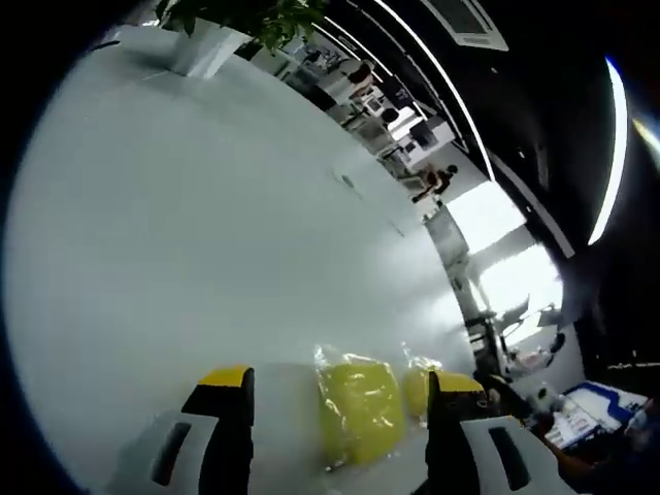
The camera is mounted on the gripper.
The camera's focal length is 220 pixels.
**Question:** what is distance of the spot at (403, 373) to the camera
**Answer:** 28.0 centimetres.

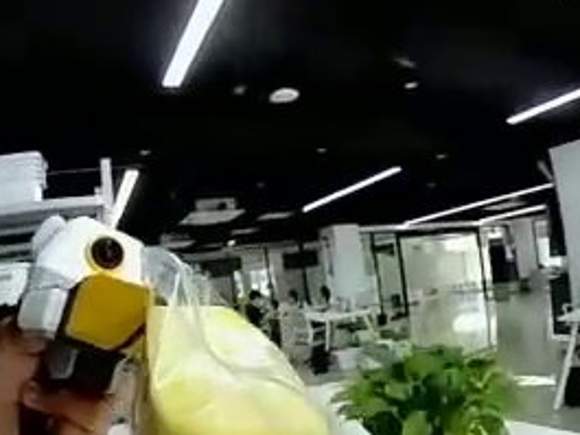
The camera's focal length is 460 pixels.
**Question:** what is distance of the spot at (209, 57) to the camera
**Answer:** 299.0 centimetres.

